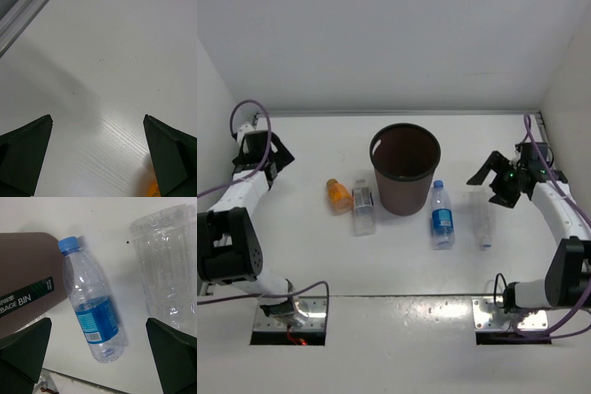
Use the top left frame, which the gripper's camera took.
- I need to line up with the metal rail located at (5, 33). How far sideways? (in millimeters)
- Just about 150 millimeters left.
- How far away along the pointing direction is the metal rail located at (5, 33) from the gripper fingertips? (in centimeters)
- Something like 16.2 centimeters.
